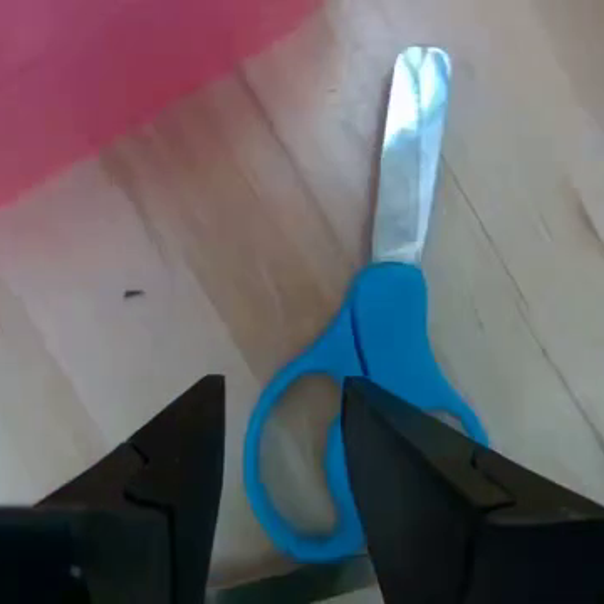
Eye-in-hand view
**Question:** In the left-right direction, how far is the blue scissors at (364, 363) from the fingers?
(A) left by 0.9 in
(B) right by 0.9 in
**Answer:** B

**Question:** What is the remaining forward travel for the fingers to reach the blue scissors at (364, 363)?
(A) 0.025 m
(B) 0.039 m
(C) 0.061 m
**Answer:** A

